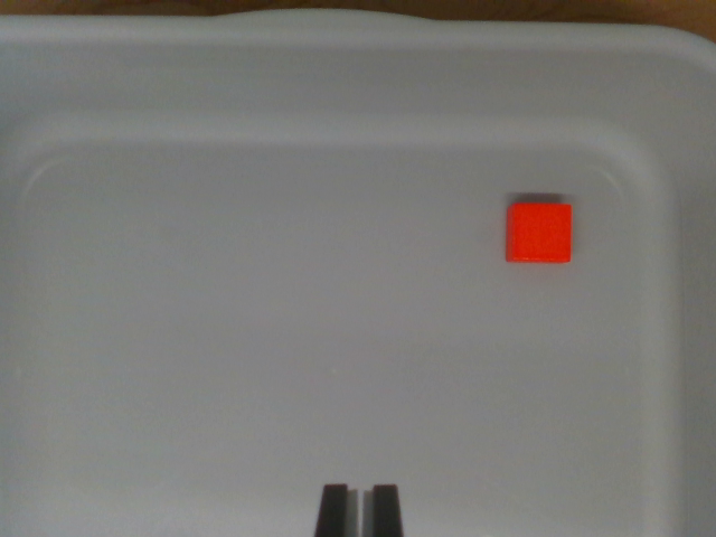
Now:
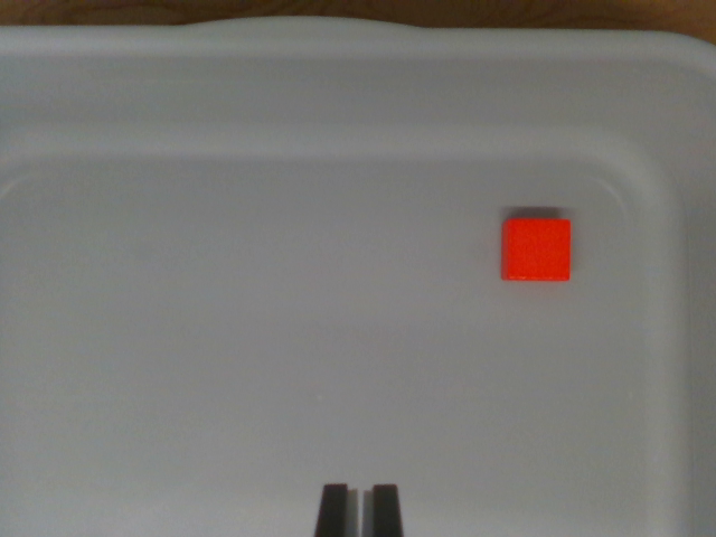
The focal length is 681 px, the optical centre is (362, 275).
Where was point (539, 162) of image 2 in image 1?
[542, 151]
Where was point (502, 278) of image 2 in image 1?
[507, 259]
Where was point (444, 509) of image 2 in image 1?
[450, 478]
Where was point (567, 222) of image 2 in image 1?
[569, 207]
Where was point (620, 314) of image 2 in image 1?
[618, 295]
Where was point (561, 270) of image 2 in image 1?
[562, 252]
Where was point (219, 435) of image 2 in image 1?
[238, 406]
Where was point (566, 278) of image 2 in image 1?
[567, 259]
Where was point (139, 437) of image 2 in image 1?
[161, 407]
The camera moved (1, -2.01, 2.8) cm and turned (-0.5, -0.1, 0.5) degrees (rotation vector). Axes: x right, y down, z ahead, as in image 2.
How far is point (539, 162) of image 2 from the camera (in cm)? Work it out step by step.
Match in image 1: (542, 151)
Lens distortion: small
Corrected for the turn = (542, 151) rotated by (0.5, 0.1, -0.5) degrees = (542, 143)
Shift in y = 143 − 162 = -19 px
Pixels from centre = 143 − 275 = -132 px
Depth = (focal length × move down − pixels from centre × move ahead) / shift = (681 × (-2.01) − (-132) × 2.8) / (-19) = (-1368.81 − (-369.6)) / (-19) = -999.21 / (-19) = 52.6 cm
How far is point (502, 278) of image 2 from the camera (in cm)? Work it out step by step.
Match in image 1: (507, 259)
Lens distortion: small
Corrected for the turn = (507, 259) rotated by (0.5, 0.1, -0.5) degrees = (508, 252)
Shift in y = 252 − 278 = -26 px
Pixels from centre = 252 − 275 = -23 px
Depth = (focal length × move down − pixels from centre × move ahead) / shift = (681 × (-2.01) − (-23) × 2.8) / (-26) = (-1368.81 − (-64.4)) / (-26) = -1304.41 / (-26) = 50.2 cm
